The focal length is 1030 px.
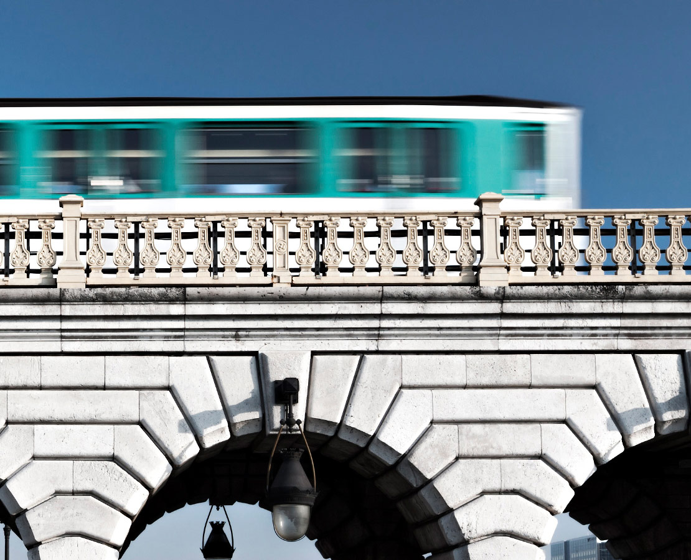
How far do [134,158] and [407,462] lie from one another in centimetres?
683

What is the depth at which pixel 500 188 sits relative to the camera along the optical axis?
15.7 m

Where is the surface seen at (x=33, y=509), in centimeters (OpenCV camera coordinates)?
(-328, 241, 1080)

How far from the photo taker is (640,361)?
1125 centimetres

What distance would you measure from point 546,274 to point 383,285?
1839 millimetres

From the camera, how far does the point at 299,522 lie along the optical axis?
993 cm

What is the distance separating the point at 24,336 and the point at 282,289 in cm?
282

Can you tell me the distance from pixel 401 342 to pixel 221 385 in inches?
78.8

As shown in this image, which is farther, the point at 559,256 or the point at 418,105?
the point at 418,105

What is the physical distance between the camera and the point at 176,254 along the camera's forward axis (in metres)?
11.3

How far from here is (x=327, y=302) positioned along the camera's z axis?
11.2m

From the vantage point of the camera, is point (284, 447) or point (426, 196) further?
point (426, 196)

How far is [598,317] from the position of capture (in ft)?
36.8

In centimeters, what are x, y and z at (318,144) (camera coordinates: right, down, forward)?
(-41, -204, 1538)

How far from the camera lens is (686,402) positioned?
36.8 ft

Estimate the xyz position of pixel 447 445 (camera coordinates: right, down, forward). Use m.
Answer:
(1.11, 1.79, 11.09)

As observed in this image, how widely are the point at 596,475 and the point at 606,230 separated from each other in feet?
18.9

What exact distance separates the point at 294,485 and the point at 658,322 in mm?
4403

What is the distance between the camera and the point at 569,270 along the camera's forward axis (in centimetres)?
1142

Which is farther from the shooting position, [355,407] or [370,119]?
[370,119]

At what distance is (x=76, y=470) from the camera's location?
10.9m
